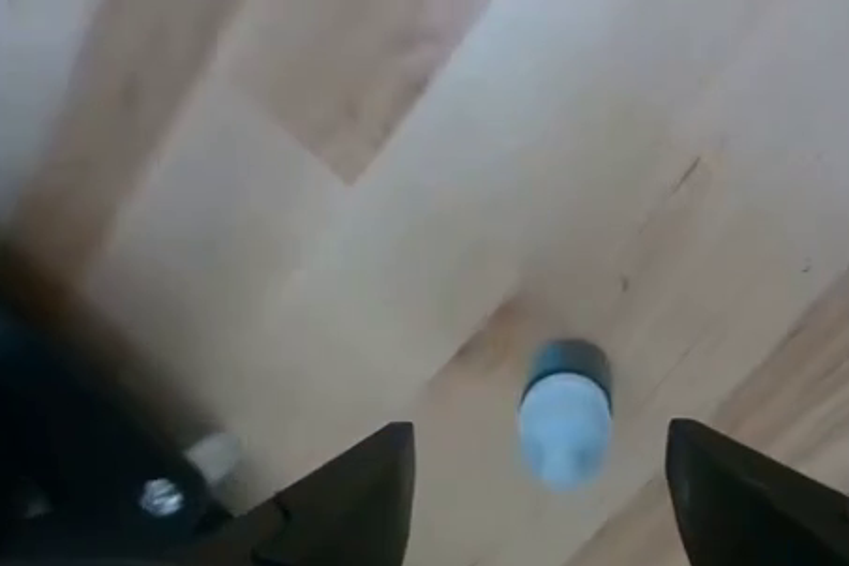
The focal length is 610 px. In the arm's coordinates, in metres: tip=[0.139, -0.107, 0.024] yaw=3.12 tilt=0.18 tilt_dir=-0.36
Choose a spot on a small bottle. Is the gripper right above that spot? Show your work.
Small bottle: pixel (565, 415)
Where the gripper would land: (555, 409)
Gap right in the image: about 0.002 m
Gap up in the image: about -0.001 m
Image right, in the arm's axes = (cos(yaw), sin(yaw)) = (cos(3.12), sin(3.12)) = (-1.000, 0.022)
Image up, in the arm's axes = (-sin(yaw), cos(yaw)) = (-0.022, -1.000)
Move = gap right * image right + gap up * image up = 0.002 * (-1.000, 0.022) + (-0.001) * (-0.022, -1.000) = (-0.002, 0.001) m
Goal = tip + move = (0.139, -0.107) + (-0.002, 0.001) = (0.137, -0.106) m
Distance to move = sqrt((-0.002)^2 + 0.001^2) = 0.002 m
Lined up (within 0.02 m)? 0.002 < 0.02, so yes
